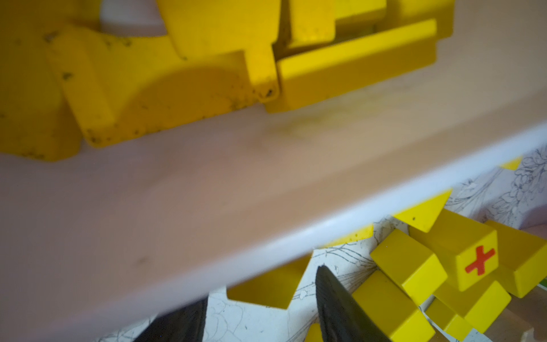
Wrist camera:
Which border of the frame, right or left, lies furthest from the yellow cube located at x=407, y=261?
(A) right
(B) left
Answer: B
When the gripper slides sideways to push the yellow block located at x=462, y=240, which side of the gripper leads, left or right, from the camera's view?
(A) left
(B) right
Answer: B
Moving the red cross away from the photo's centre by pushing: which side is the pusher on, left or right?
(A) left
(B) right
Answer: A
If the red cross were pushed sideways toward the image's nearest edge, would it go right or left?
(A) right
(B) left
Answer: A
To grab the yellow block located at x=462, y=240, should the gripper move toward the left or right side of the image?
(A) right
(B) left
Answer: A
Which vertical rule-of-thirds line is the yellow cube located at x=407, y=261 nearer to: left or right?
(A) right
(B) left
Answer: A
